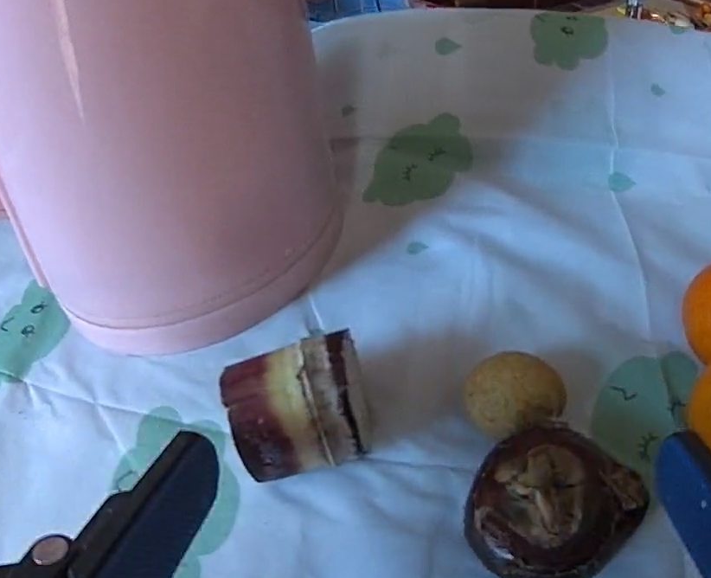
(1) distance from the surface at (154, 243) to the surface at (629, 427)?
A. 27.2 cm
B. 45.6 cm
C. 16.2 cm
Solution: C.
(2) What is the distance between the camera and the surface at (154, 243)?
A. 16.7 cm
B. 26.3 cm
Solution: A.
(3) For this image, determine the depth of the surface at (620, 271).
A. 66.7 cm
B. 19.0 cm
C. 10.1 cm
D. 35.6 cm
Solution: B.
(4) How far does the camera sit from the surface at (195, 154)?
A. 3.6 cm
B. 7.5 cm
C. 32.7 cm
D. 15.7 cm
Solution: D.
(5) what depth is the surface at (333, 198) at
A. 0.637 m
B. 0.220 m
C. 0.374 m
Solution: B.
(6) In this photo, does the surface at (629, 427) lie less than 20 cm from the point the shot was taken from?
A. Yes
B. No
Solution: A.
